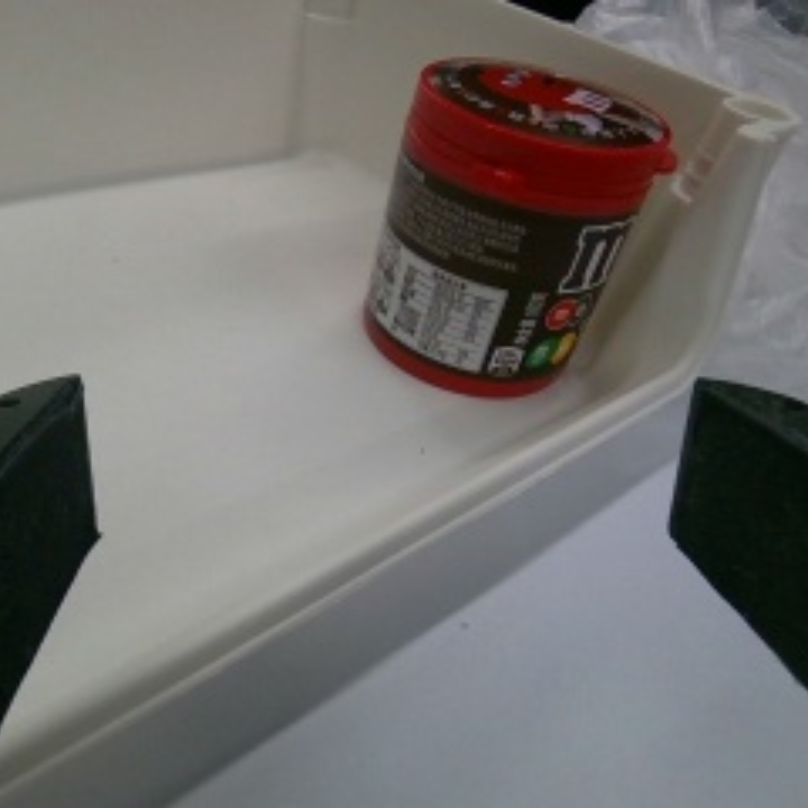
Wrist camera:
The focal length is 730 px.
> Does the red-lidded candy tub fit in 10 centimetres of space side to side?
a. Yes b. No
a
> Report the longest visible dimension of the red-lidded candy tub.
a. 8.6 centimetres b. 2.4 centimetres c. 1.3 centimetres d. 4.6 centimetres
a
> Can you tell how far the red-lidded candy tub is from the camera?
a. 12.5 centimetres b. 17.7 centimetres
b
